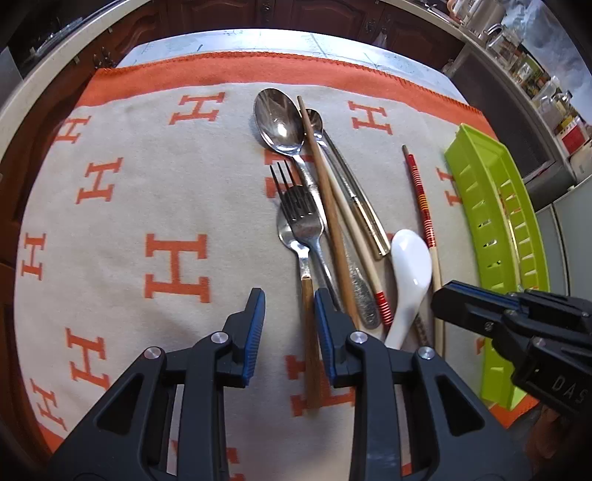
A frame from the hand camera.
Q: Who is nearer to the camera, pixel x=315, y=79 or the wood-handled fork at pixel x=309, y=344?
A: The nearer one is the wood-handled fork at pixel x=309, y=344.
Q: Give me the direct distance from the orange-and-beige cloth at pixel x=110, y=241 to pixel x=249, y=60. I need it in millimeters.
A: I get 237 mm.
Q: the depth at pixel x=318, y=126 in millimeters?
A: 174 mm from the camera.
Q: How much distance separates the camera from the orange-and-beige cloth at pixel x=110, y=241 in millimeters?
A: That's 124 mm.
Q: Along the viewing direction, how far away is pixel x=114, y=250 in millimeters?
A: The camera is 122 mm from pixel x=114, y=250.
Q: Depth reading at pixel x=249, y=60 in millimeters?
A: The depth is 208 mm.
